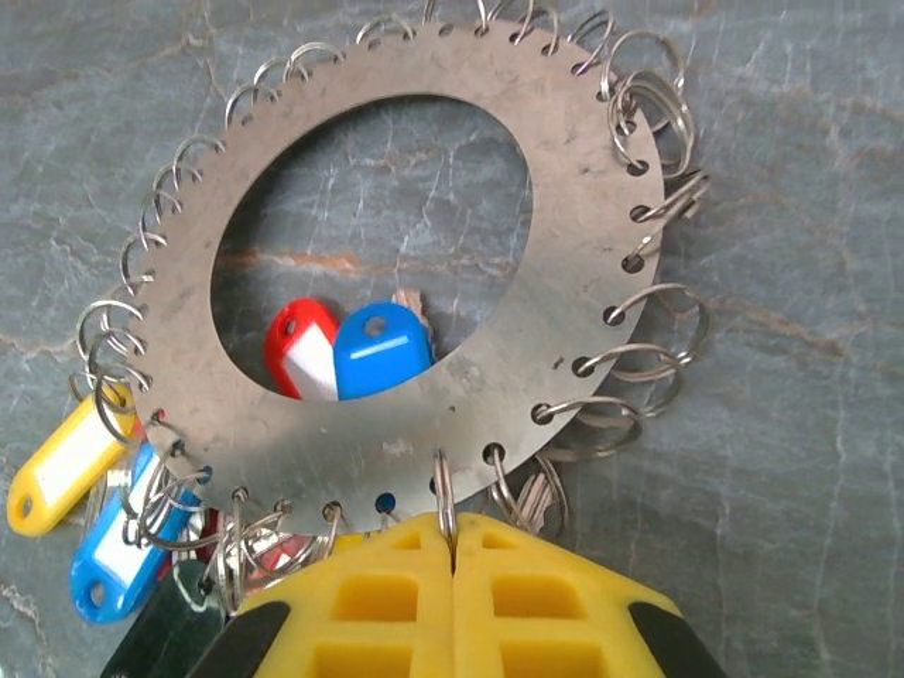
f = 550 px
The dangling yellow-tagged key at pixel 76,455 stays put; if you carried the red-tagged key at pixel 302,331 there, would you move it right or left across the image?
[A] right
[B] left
B
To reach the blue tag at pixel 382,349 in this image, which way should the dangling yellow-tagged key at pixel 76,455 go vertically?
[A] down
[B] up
B
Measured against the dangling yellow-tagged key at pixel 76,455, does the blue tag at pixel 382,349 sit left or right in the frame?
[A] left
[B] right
B
